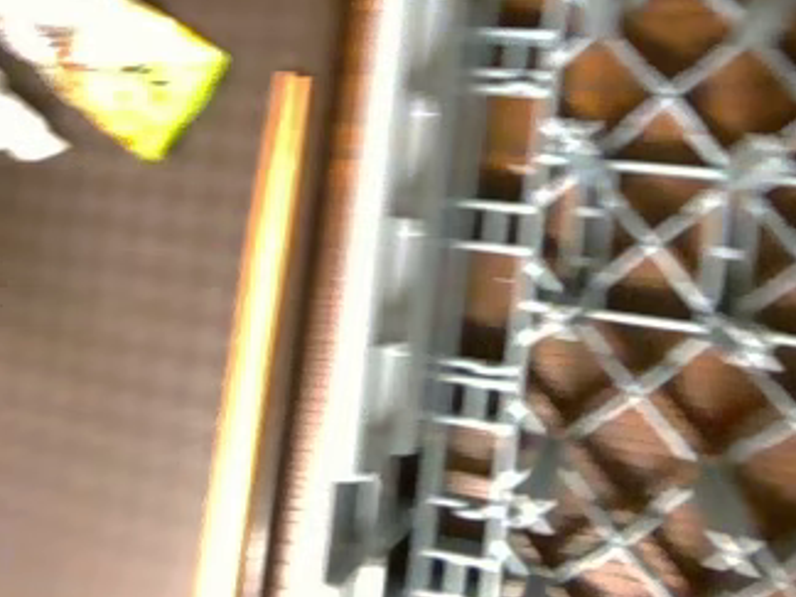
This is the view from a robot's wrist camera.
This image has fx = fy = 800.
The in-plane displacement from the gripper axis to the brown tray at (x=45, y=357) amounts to 166 mm left and 142 mm down.
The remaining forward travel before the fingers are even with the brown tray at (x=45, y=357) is 234 mm.
